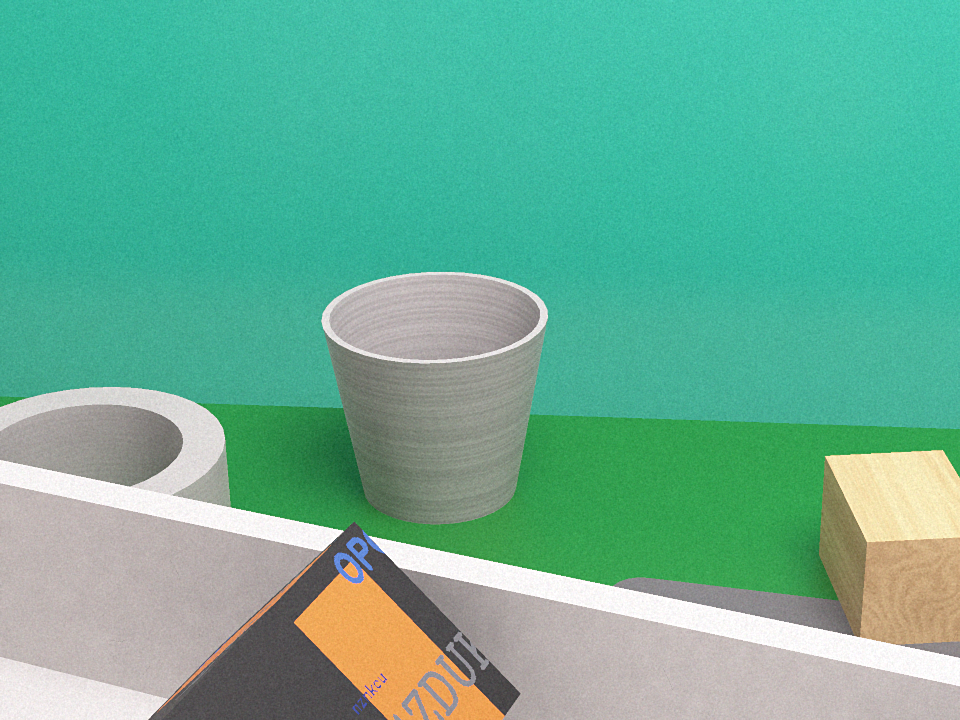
Can you tell how far the block @ 894,544 is from the camera? Round it. Answer: 68 cm from the camera.
Can you tell how far the cup @ 437,410 is from the camera? Round it. Answer: 75 cm from the camera.
Can you tell how far pixel 681,306 is from the camera? Round it. Answer: 95 cm from the camera.
Can you tell how far pixel 313,595 is from the camera? Round it. Answer: 55 cm from the camera.
Can you tell how far pixel 421,680 is from the camera? Round it. Answer: 55 cm from the camera.
Can you tell how far pixel 678,132 is from the camera? Round it. Answer: 91 cm from the camera.
From the camera's point of view, which is nearer: pixel 195,483 or pixel 819,702? Answer: Pixel 819,702.
